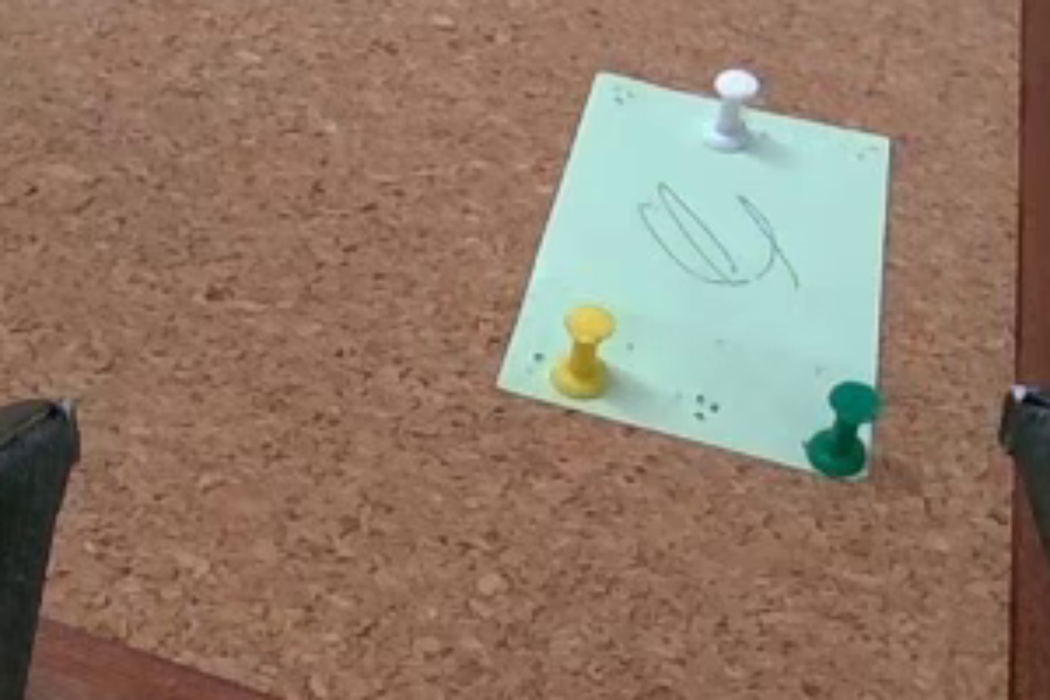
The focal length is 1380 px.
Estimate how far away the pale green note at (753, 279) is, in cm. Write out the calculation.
Real size ≈ 5.1 cm
Endpoints: (546, 226), (881, 313)
Size in the image = sqrt((881 - 546)^2 + (313 - 226)^2) = 346 px
Distance from the camera = focal length * real size / size in the image = 1380 * 5.1 / 346 = 20.3 cm
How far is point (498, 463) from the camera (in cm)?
17.7
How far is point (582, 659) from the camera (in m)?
0.158
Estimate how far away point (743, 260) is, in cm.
20.7
